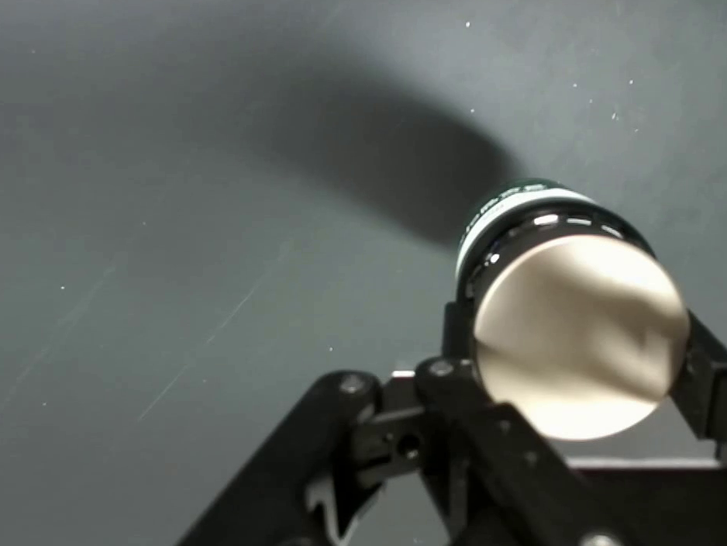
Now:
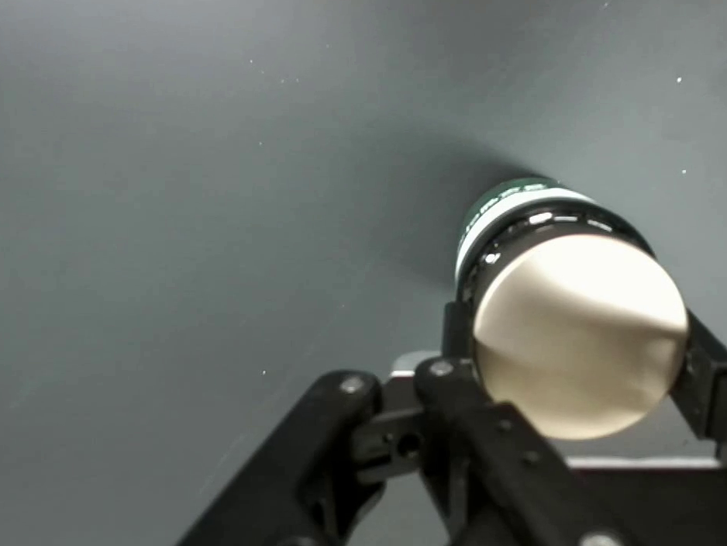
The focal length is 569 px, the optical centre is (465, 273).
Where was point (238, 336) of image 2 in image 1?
[28, 252]
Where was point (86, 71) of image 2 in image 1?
out of view
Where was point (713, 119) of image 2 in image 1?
[498, 65]
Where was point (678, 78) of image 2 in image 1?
[467, 23]
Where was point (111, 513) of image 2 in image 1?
out of view
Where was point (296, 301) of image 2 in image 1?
[91, 217]
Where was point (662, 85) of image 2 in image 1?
[452, 28]
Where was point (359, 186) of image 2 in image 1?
[152, 104]
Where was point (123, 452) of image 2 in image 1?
out of view
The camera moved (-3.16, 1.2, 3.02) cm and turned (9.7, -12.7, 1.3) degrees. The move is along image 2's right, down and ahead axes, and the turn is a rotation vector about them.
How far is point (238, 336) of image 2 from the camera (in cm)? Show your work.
Match in image 1: (28, 252)
Lens distortion: small
With the camera's turn undone = (28, 252) rotated by (-9.7, 12.7, -1.3) degrees = (200, 353)
Parallax in x = 200 − 238 = -38 px
Pixels from centre = 200 − 465 = -265 px
Depth = (focal length × move right − pixels from centre × move ahead) / parallax = (569 × (-3.16) − (-265) × 3.02) / (-38) = (-1798.04 − (-800.3)) / (-38) = -997.74 / (-38) = 26.3 cm
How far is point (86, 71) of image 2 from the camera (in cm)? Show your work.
Match in image 1: out of view, so can't triangulate
Depth by eye ≈ 23.7 cm
